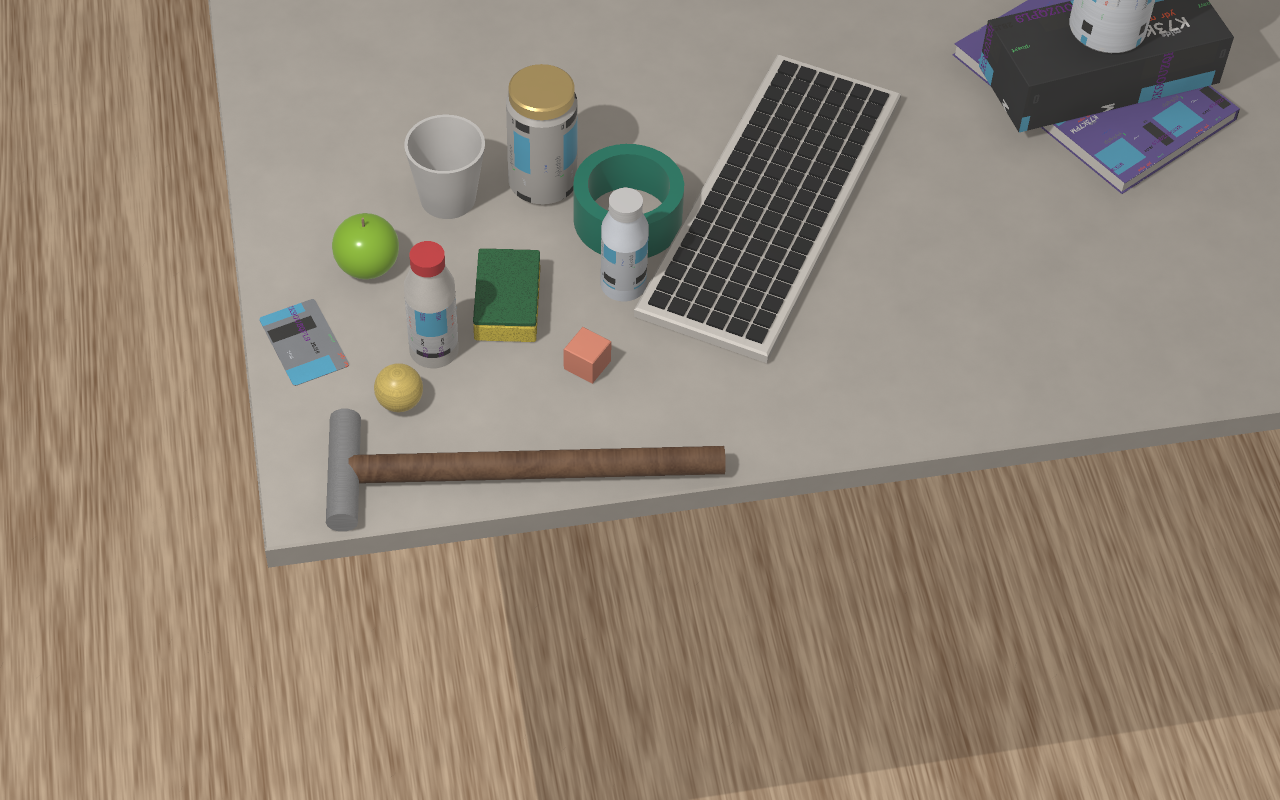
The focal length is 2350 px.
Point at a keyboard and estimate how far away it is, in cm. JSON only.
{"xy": [768, 209], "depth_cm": 219.7}
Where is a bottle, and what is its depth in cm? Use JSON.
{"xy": [430, 307], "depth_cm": 202.4}
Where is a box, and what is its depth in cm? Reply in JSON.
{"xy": [1093, 80], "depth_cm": 223.6}
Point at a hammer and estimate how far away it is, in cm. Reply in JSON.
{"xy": [489, 466], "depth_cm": 200.1}
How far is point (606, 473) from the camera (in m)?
2.010
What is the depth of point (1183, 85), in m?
2.290
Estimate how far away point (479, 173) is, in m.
2.174
